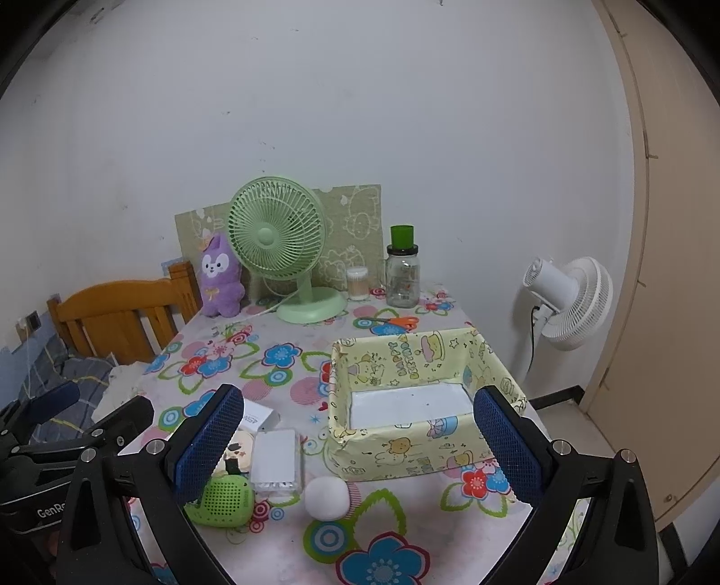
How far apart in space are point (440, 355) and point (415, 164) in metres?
0.52

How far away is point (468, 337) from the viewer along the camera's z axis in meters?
0.36

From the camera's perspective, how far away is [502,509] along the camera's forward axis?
0.670ft

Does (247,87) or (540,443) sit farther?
(247,87)

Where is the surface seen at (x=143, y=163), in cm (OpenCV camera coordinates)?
(-64.6, -43.8, 56.1)

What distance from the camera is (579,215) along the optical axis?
2.279 feet

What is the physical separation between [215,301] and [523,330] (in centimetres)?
99.4

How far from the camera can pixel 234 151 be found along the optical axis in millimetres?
593

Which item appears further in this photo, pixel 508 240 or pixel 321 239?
pixel 508 240

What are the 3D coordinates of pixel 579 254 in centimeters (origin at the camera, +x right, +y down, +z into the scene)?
(80.3, -19.4, 75.6)

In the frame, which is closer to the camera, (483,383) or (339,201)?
(483,383)

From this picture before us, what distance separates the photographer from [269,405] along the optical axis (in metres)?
0.39

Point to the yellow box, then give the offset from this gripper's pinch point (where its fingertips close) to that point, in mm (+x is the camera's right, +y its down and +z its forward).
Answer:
[423,396], offset (91, 87, 239)

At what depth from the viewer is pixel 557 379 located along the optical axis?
1056mm

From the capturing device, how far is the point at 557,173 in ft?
2.10

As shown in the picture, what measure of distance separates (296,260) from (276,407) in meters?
0.28

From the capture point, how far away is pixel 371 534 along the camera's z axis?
205mm

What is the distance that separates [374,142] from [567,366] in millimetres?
1250
